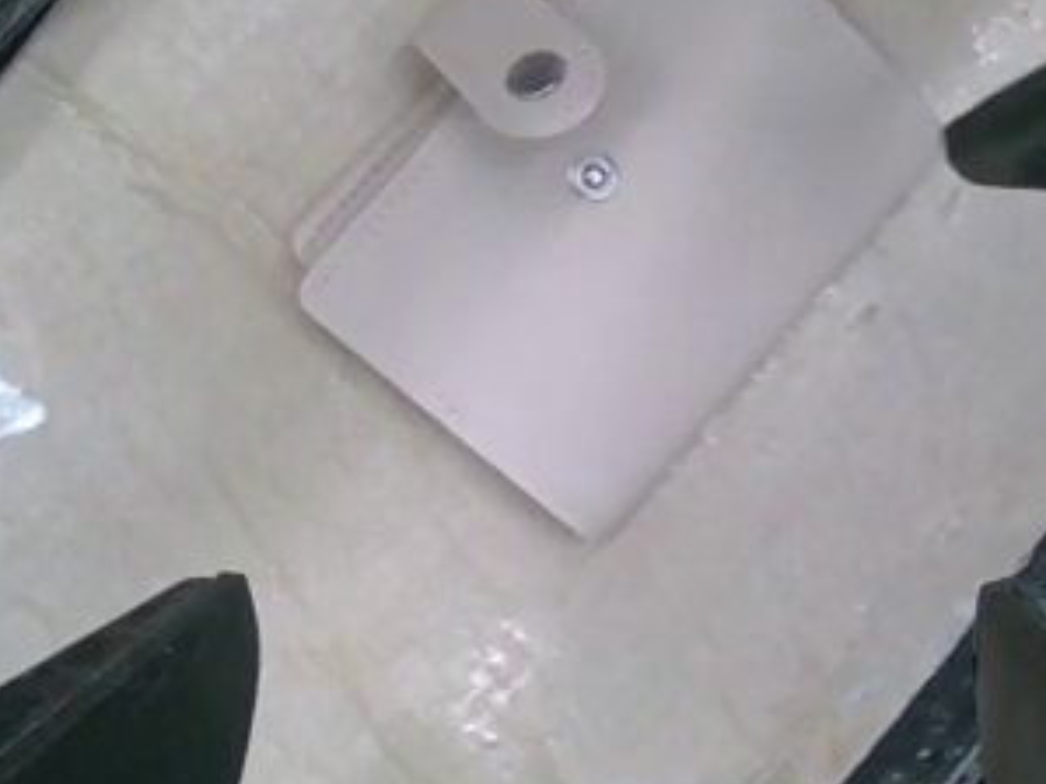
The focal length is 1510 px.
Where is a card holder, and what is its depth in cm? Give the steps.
Location: (568, 250)
Edge pixels: (427, 25), (783, 335)
Apparent size = √((783 − 427)² + (335 − 25)²) = 472 px
Physical size ≈ 9.1 cm
Distance = focal length × physical size / apparent size = 1510 × 9.1 / 472 = 29.1 cm
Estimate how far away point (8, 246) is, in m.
0.259
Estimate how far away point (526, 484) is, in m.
0.289
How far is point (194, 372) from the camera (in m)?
0.270
